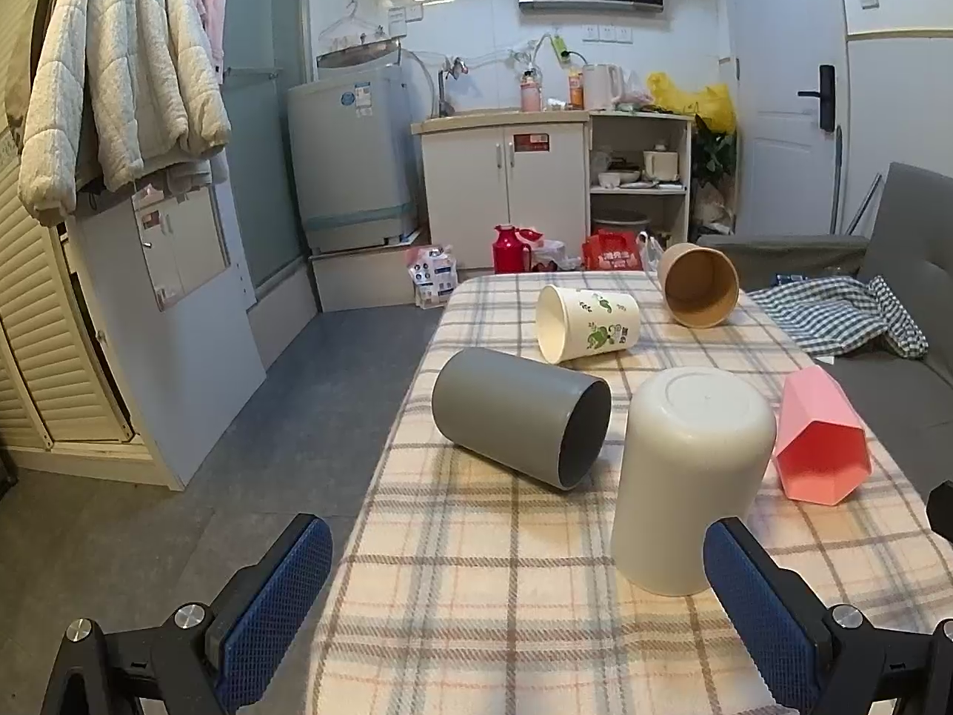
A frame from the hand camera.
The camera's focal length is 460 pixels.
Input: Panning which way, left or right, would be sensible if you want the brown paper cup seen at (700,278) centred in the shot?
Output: right
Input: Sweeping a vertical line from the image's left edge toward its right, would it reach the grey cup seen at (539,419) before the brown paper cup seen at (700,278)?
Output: yes
